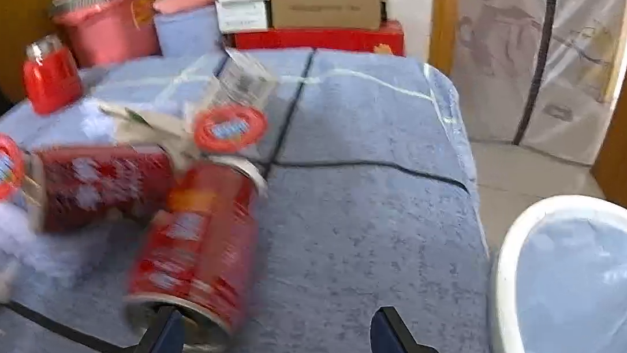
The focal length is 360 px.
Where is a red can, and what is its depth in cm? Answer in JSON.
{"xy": [195, 260], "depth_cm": 14.0}
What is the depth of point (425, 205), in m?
0.210
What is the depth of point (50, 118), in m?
0.393
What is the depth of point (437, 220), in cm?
20.2
